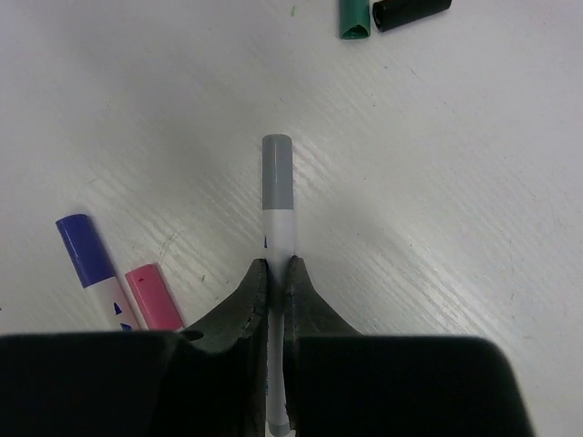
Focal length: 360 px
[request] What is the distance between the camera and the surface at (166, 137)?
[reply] Estimated at 0.153 m.
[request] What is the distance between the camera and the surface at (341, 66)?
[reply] Estimated at 0.151 m.
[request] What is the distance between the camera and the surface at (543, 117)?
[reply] Estimated at 0.149 m.
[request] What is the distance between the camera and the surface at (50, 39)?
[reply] Estimated at 0.153 m.
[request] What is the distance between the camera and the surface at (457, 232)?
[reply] Estimated at 0.151 m.
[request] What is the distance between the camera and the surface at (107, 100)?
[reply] Estimated at 0.153 m.
